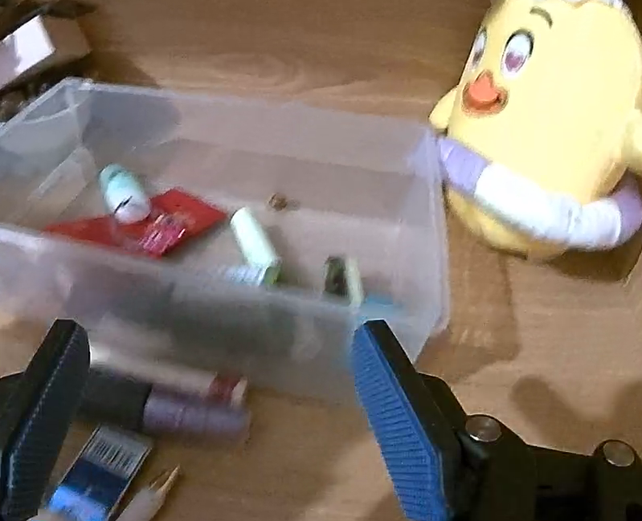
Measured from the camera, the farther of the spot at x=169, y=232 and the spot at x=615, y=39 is the spot at x=169, y=232.
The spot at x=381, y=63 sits 38 cm from the camera.
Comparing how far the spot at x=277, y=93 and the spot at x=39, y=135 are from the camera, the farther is the spot at x=277, y=93.
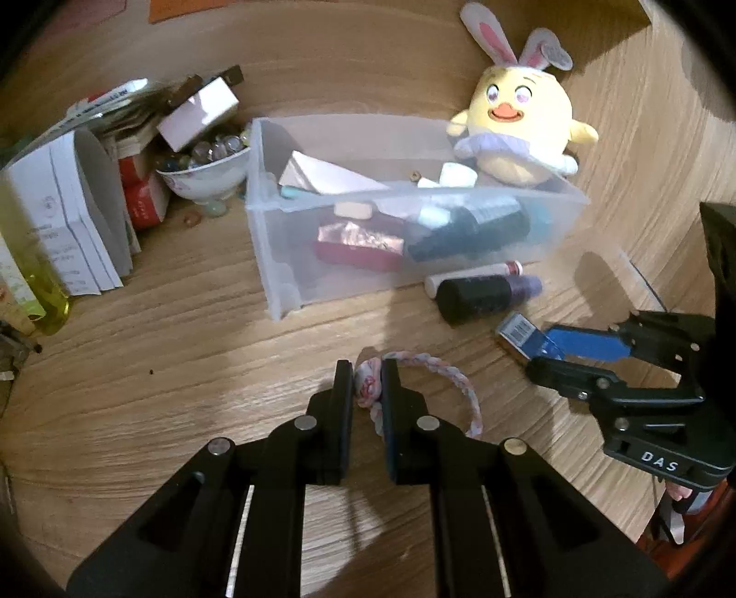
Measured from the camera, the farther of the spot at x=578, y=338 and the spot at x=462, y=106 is the spot at x=462, y=106.
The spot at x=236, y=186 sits 24 cm from the camera.
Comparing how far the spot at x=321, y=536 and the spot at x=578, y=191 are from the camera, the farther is the spot at x=578, y=191.
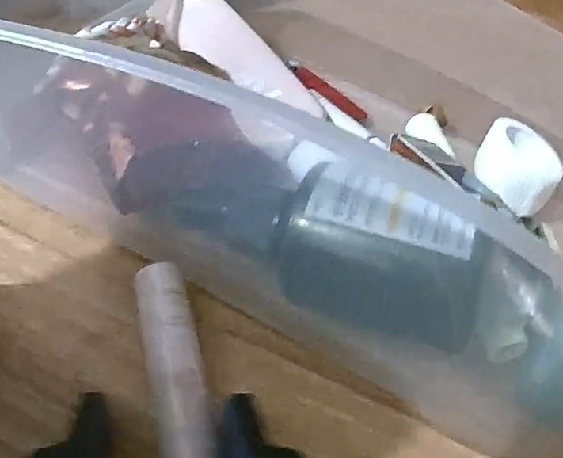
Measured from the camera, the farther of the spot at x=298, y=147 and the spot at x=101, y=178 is the spot at x=101, y=178.
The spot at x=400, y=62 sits 23 cm from the camera.
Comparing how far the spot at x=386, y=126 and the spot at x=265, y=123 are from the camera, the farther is the spot at x=386, y=126.
